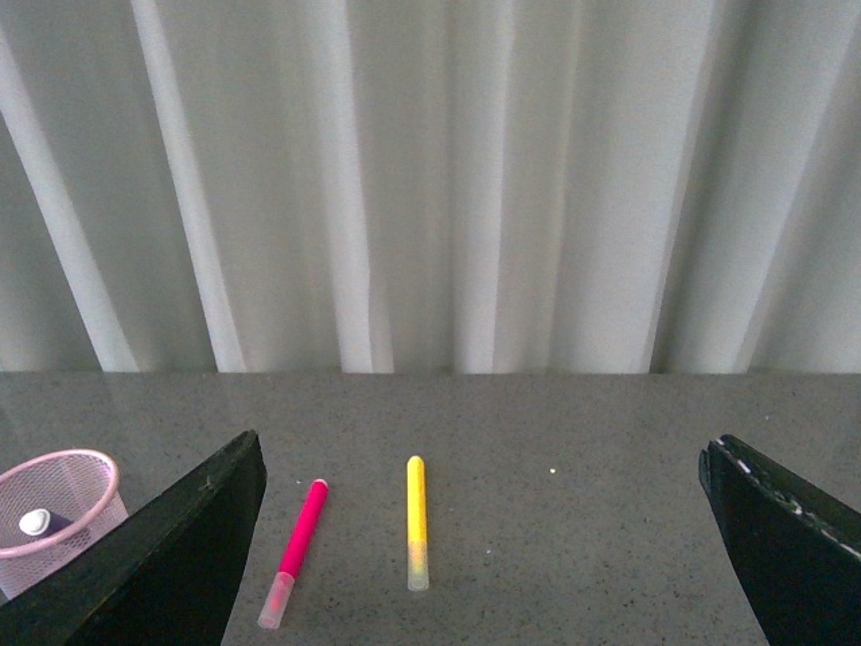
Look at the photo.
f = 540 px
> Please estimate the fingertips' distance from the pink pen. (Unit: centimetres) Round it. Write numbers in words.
Thirty-six centimetres
